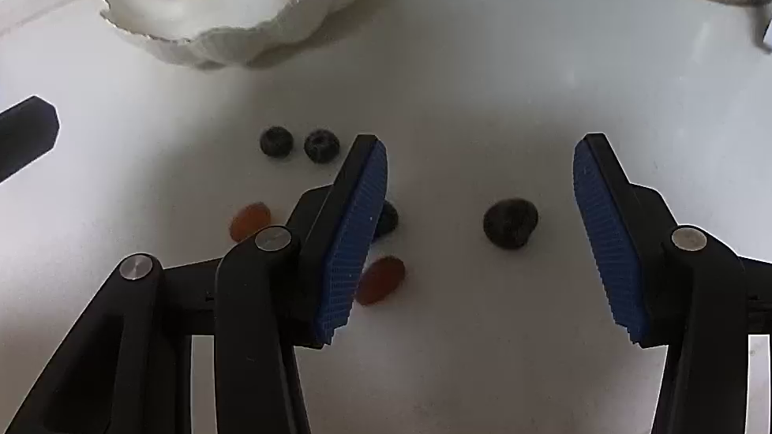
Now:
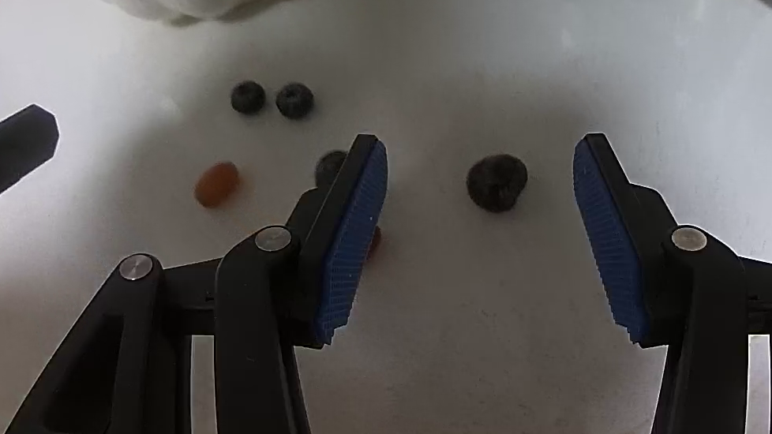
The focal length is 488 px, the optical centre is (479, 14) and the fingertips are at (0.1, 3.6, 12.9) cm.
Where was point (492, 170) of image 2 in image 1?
[506, 212]
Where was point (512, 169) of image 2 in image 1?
[525, 211]
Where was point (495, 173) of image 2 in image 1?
[509, 215]
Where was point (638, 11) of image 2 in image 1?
[640, 57]
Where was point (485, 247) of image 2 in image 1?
[499, 281]
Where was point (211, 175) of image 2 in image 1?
[243, 215]
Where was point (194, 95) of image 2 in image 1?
[221, 136]
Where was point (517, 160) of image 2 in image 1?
[529, 203]
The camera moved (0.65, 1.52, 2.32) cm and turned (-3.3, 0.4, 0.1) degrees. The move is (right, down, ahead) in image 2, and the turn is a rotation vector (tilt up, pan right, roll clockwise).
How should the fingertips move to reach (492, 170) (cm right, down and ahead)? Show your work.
Match in image 1: (506, 212)
Lens distortion: too large to triangulate
Estimated depth ≈ 22.0 cm
Right of the camera ≈ 0.6 cm
Down from the camera ≈ 7.3 cm
From the fingertips = (right, down, depth) - fingertips = (0.6, 7.3, 22.0) - (0.1, 3.6, 12.9) = (0.5, 3.7, 9.1) cm
Between the fingers? no
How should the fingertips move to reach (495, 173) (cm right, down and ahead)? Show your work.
Match in image 1: (509, 215)
Lens distortion: too large to triangulate
Estimated depth ≈ 21.8 cm
Right of the camera ≈ 0.7 cm
Down from the camera ≈ 7.4 cm
From the fingertips = (right, down, depth) - fingertips = (0.7, 7.4, 21.8) - (0.1, 3.6, 12.9) = (0.6, 3.8, 8.9) cm
Between the fingers? no
